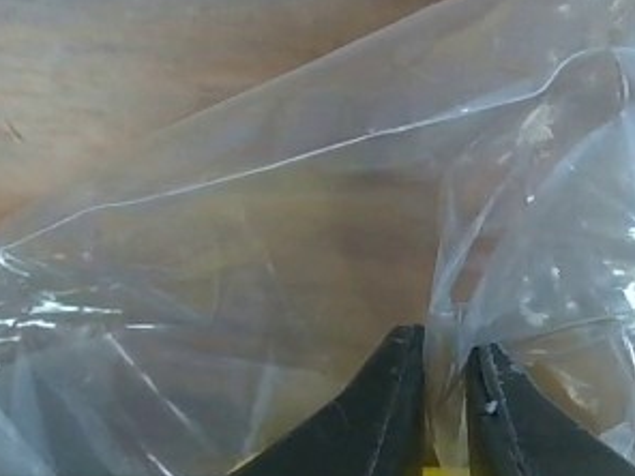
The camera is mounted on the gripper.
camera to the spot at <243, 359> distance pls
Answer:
Roughly 7.2 in.
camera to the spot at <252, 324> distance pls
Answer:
Roughly 7.1 in.
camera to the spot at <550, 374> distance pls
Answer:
Roughly 6.7 in.
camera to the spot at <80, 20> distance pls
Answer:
Roughly 6.2 in.
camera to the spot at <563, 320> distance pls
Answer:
Roughly 6.5 in.
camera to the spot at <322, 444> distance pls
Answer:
Roughly 3.6 in.
